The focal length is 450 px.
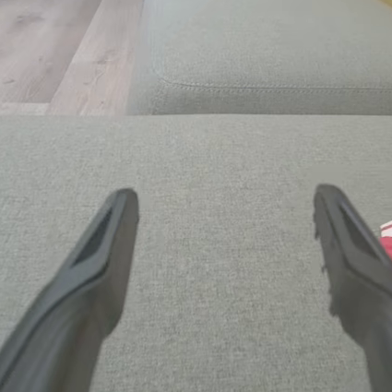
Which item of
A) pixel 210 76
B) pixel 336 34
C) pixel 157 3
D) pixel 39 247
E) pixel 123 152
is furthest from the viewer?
pixel 157 3

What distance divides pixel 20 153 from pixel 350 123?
1.005ft

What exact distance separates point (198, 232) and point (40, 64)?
1.380 meters

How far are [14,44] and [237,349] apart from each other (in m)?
1.668

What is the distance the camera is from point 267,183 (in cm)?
33.1

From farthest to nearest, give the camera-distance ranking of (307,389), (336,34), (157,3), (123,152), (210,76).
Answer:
(157,3) > (336,34) > (210,76) > (123,152) > (307,389)

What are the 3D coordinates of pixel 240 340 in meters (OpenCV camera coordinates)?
(0.022, 0.072, 0.228)

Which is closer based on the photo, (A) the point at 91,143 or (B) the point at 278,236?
(B) the point at 278,236

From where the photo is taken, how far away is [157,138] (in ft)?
1.304

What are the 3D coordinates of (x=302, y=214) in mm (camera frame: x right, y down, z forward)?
(72, 12, 301)

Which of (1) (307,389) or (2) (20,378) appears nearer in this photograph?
(2) (20,378)

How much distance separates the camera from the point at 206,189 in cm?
32.6

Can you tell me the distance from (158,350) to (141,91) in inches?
18.76

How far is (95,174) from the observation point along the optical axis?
0.345 metres

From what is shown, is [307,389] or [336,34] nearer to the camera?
[307,389]

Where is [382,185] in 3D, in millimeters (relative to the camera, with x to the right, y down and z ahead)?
(141, -8, 331)

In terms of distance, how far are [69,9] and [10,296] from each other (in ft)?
6.755

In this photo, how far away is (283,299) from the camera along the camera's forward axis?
247 mm

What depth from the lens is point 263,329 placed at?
233mm

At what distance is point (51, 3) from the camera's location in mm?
2096

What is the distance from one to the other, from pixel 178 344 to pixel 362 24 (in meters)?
0.699

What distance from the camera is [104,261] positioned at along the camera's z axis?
0.082m

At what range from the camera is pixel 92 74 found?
1440 mm
